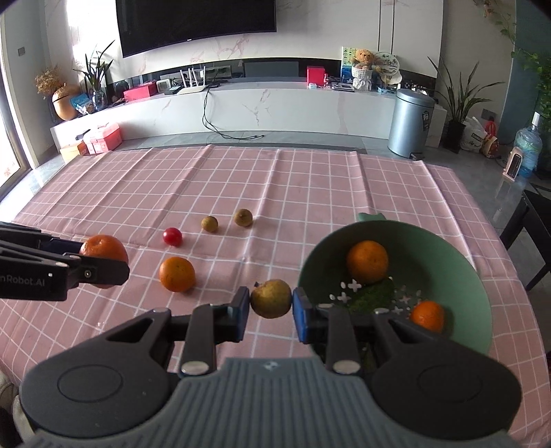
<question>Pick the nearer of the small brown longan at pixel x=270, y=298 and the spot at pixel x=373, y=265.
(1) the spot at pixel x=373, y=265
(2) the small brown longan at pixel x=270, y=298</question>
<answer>2</answer>
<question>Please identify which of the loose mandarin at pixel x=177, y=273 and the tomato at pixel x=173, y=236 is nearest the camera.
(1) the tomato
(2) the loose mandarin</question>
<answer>2</answer>
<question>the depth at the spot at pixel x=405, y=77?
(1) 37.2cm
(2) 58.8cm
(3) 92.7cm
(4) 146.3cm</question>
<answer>4</answer>
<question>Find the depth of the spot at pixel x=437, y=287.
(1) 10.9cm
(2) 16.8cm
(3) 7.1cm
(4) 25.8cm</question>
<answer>4</answer>
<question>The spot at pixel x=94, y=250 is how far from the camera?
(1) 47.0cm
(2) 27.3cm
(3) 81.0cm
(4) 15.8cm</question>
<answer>4</answer>
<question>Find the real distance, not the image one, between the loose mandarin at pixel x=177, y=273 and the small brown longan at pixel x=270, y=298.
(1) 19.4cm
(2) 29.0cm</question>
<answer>1</answer>
